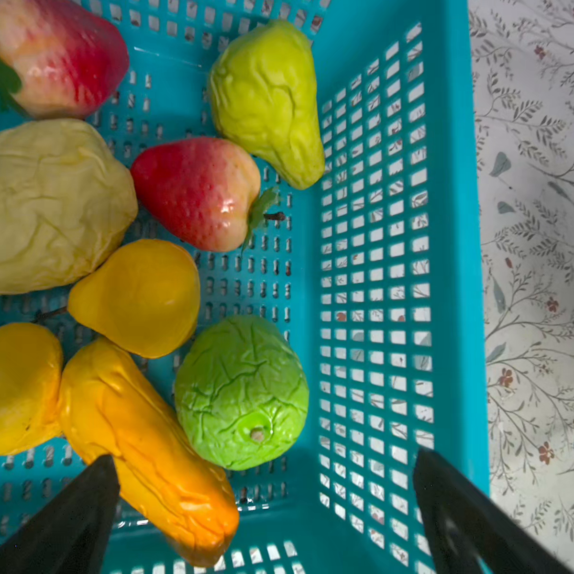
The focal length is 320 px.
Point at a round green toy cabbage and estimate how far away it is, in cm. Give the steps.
Location: (239, 385)
Edge pixels: (181, 425), (299, 362)
Span in pixels = sqrt((299 - 181)**2 + (425 - 362)**2) = 134 px
Actual span ~ 6.2 cm
Distance = focal length * actual span / span in pixels = 320 * 6.2 / 134 = 14.8 cm
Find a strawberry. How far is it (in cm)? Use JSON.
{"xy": [51, 54], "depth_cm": 14.8}
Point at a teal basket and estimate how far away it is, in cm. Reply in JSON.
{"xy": [360, 273], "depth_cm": 19.4}
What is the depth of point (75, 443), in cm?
15.0
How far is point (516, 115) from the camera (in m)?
0.317
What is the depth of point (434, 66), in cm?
15.5
